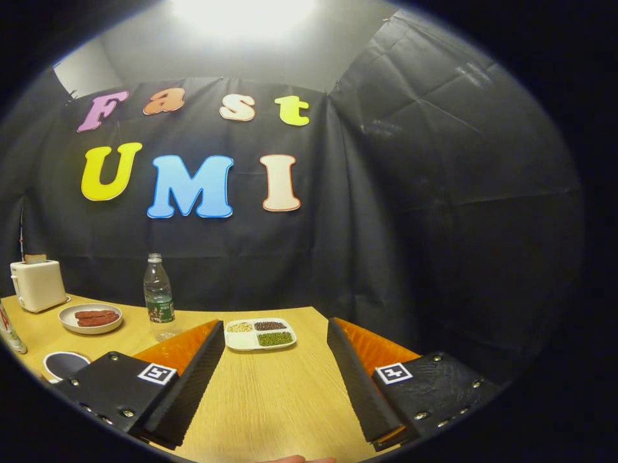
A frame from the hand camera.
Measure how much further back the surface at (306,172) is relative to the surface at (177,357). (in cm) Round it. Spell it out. Eighty-two centimetres.
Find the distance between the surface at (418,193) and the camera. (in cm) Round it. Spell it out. Sixty-three centimetres.
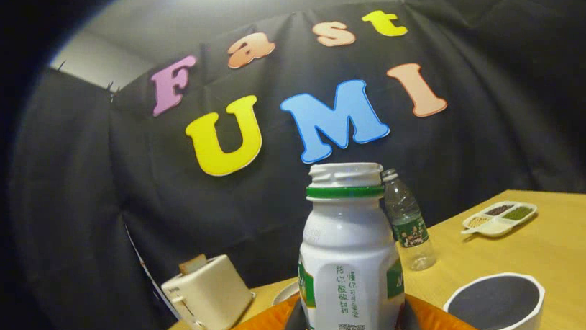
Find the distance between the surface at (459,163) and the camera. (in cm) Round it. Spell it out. Seventy-five centimetres.
